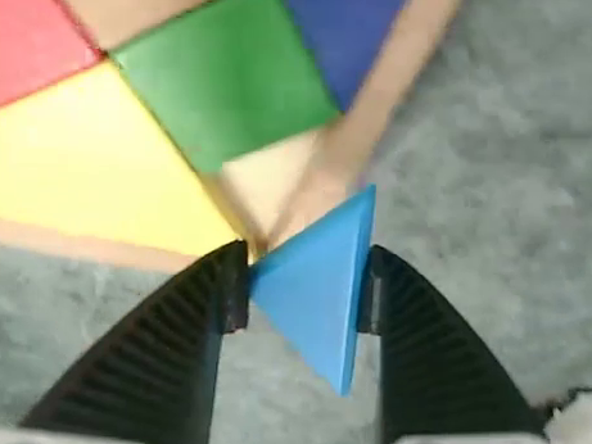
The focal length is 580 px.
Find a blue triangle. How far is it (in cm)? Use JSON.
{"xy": [325, 288], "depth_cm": 11.6}
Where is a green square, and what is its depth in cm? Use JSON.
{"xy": [229, 69], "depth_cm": 12.5}
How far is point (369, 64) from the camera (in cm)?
12.8
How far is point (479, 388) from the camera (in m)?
0.088
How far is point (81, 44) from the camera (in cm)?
11.9
